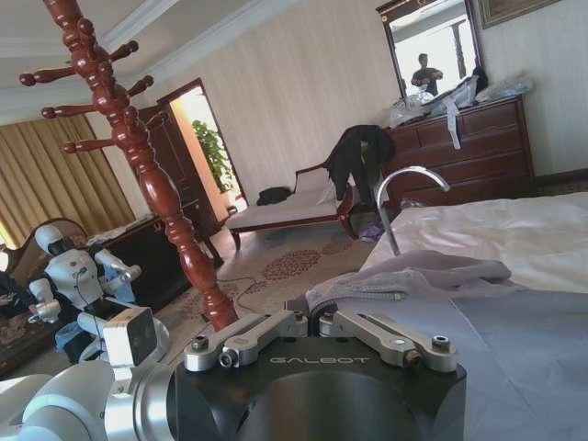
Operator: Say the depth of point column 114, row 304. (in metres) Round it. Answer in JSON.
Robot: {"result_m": 2.59}
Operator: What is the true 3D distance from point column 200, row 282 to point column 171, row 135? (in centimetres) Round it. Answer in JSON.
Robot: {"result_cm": 463}
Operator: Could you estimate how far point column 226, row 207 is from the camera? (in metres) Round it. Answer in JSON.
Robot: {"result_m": 6.29}
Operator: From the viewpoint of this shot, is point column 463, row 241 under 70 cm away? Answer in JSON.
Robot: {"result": false}
